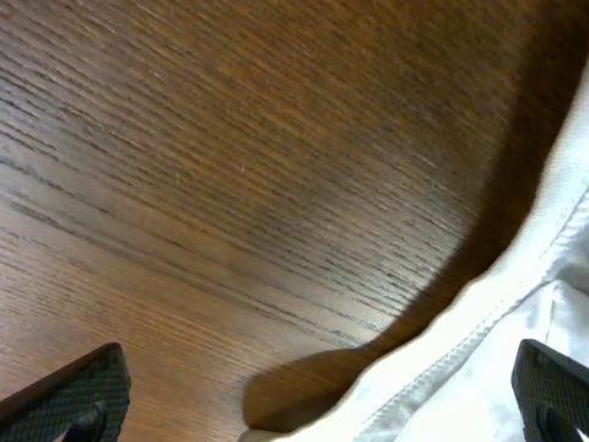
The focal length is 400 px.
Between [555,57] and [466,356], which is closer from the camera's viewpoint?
[555,57]

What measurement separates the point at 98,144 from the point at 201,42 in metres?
0.037

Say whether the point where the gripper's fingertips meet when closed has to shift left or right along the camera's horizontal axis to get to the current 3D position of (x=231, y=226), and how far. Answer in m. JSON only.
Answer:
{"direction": "left", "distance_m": 0.023}

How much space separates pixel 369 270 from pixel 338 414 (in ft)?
0.197

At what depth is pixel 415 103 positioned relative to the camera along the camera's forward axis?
0.090 meters

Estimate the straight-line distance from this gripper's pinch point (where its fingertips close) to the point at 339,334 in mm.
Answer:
34

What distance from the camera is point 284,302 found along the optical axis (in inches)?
4.82

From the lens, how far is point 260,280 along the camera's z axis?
11.9 cm

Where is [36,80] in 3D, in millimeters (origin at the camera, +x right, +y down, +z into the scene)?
(-58, -32, 94)

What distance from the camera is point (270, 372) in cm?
13.9

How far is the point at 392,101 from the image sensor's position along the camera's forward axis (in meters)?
0.090

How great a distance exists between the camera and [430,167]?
9.8 centimetres

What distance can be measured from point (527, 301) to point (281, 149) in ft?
0.278

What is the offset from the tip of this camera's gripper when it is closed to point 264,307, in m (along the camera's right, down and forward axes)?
(-0.015, -0.007, 0.029)

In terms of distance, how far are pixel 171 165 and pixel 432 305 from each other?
86mm

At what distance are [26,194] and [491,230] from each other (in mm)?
125

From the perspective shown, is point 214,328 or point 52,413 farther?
point 214,328

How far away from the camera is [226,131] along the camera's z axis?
0.097 metres

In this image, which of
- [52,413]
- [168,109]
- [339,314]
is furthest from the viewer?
[339,314]

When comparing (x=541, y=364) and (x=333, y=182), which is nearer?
(x=541, y=364)

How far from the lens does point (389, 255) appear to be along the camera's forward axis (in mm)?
112

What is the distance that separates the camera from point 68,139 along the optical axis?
10.1cm

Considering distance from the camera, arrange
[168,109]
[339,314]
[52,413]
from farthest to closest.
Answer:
1. [339,314]
2. [168,109]
3. [52,413]

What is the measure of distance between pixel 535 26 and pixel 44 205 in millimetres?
127

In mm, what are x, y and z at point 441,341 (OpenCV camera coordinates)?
(46, 38, 121)

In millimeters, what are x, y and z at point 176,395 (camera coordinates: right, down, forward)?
(-43, 64, 148)

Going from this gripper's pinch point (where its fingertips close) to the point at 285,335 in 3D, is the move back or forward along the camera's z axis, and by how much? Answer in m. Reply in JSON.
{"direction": "forward", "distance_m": 0.035}
